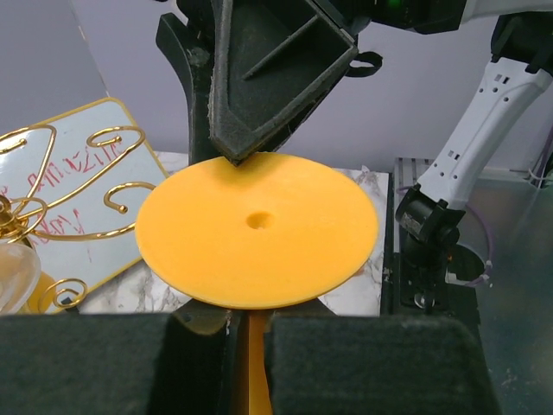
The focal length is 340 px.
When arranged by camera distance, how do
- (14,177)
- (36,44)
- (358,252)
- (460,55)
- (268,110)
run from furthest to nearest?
(36,44), (460,55), (14,177), (268,110), (358,252)

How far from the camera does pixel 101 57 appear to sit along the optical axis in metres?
0.822

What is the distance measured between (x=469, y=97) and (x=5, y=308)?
792 mm

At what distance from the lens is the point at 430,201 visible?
48.1 centimetres

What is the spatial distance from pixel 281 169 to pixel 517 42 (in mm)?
418

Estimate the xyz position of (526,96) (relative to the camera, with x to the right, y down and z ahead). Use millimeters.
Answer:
(290, -135, 392)

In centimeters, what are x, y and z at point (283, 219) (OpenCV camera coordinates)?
(0.1, 0.2, 10.9)

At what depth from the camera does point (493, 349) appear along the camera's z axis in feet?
1.528

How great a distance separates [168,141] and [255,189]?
903 millimetres

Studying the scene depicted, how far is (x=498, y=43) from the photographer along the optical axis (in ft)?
1.310

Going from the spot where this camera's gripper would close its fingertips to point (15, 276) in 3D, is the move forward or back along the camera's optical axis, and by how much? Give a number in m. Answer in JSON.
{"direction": "forward", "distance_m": 0.027}

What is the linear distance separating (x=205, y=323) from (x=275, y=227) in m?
0.044

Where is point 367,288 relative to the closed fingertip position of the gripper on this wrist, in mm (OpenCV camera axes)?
(152, 107, 408)

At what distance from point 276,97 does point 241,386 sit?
104mm

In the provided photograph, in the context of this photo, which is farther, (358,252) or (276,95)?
(276,95)

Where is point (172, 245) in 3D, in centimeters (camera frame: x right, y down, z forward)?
(-3.1, 1.0, 9.6)

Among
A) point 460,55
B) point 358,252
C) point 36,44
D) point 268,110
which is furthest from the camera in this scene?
point 36,44

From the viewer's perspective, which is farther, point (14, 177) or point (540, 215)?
point (540, 215)

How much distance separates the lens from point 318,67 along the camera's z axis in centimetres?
15.2

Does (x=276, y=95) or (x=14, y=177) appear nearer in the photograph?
(x=276, y=95)

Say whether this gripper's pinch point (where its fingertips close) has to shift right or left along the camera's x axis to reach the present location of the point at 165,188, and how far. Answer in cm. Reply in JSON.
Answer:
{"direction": "left", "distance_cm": 3.2}

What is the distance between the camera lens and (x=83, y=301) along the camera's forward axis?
0.575 m

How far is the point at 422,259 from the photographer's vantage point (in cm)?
54.7

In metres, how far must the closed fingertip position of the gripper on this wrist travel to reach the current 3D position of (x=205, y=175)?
0.046

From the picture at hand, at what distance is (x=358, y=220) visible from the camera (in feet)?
0.349

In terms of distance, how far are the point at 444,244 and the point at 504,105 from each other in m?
0.198

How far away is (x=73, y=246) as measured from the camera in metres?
0.558
